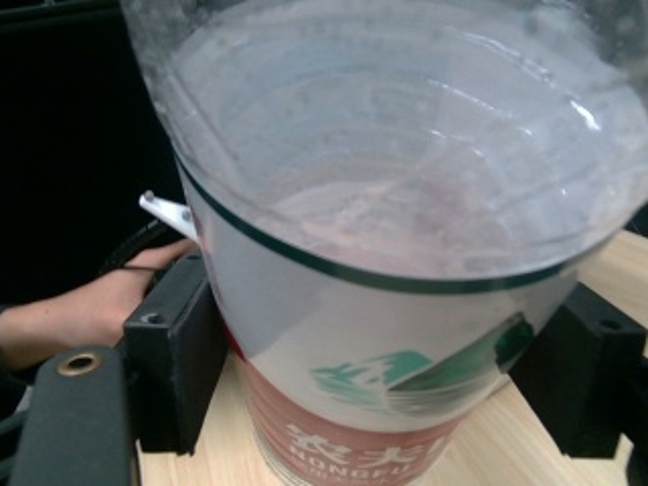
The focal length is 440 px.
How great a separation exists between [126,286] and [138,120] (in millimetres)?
810

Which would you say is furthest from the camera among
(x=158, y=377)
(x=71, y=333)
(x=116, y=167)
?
(x=116, y=167)

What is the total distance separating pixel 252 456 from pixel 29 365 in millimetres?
191

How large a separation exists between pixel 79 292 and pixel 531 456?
13.10 inches

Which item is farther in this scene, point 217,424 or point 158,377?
point 217,424

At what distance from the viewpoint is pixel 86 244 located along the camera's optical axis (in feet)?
3.568

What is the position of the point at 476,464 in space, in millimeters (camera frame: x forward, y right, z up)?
(281, 97, -141)

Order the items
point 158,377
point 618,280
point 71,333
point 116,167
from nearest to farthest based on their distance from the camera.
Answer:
point 158,377, point 71,333, point 618,280, point 116,167

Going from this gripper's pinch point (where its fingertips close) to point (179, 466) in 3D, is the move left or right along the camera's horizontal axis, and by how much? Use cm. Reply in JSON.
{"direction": "left", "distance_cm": 11.1}

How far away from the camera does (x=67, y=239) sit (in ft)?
3.508

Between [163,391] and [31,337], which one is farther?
[31,337]

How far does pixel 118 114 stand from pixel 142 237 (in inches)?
30.62

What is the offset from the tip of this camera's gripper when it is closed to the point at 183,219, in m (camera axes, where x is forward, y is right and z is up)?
(0.183, -0.102, 0.022)

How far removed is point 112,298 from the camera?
314 mm

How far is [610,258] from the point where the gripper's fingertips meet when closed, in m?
0.441

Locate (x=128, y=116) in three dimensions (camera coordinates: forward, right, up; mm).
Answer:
(999, -449, 291)

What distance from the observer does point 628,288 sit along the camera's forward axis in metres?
0.405

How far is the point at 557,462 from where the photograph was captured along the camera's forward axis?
27.4cm

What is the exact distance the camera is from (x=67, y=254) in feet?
3.556

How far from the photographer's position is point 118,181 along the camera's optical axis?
1052 millimetres

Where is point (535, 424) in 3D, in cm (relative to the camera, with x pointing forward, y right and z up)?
(29.9, 14.3, -12.3)

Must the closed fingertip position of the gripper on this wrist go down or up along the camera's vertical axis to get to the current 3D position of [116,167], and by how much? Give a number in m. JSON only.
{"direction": "up", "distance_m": 0.187}

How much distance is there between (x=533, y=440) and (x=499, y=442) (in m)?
0.022

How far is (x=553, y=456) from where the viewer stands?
10.92 inches

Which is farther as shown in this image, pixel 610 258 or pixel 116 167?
pixel 116 167

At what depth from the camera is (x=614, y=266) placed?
43.8 cm

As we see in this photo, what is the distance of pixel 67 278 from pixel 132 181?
12.21 inches
